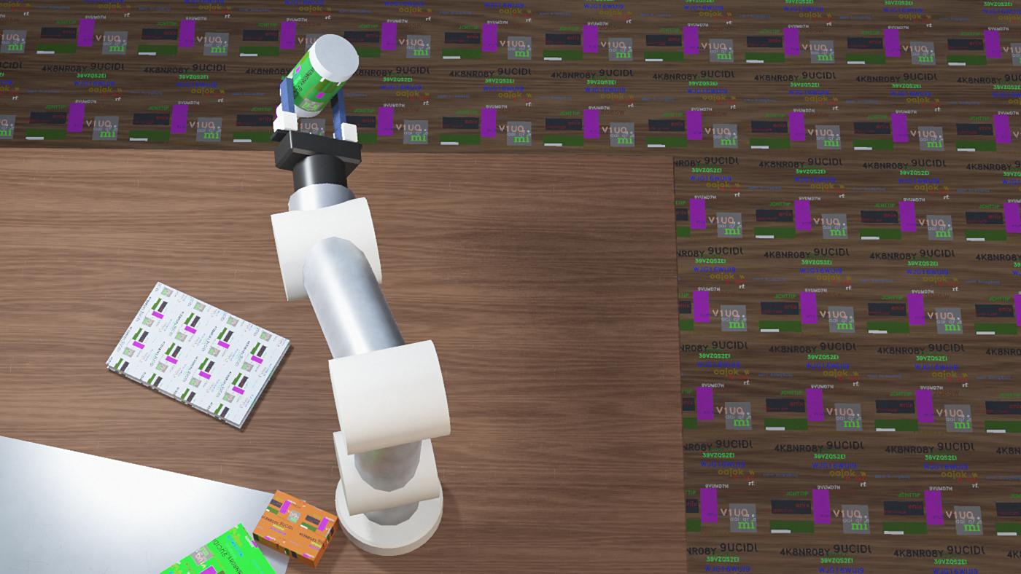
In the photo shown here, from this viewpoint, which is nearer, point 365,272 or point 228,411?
point 365,272

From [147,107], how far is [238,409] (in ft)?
4.905

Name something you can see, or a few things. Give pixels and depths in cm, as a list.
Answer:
- book [198,355]: 311.7 cm

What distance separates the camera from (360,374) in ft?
8.213

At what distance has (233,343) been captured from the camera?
10.257ft

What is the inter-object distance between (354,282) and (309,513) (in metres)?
0.457

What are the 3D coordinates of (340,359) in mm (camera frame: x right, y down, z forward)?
(-191, 81, 2537)

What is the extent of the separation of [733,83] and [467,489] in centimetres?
166.9

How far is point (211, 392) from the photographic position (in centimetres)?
309.0

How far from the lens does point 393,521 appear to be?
2.964 m

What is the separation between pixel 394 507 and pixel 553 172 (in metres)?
0.614

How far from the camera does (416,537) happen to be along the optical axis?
2.970 metres

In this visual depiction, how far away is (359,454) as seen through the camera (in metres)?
2.724

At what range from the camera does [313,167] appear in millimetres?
2809

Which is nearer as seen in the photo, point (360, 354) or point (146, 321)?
point (360, 354)

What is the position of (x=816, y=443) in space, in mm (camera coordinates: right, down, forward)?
(556, 286, 4110)

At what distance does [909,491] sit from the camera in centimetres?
406.8

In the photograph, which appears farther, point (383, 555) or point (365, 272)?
point (383, 555)
